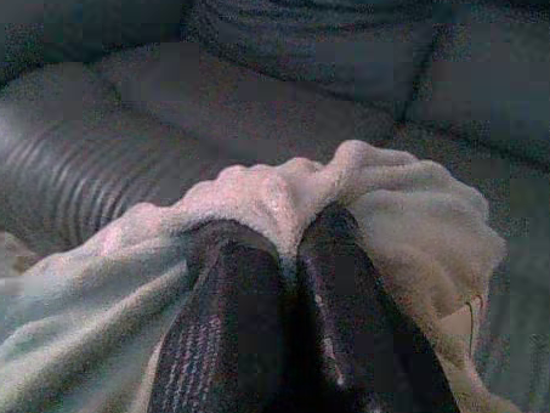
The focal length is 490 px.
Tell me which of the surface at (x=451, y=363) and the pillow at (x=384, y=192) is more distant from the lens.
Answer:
pillow at (x=384, y=192)
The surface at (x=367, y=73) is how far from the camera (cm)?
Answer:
84.4
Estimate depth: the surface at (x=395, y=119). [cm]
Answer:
84.2
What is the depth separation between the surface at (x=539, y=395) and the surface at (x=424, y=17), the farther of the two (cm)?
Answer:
38.5
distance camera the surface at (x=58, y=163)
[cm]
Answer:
60.7
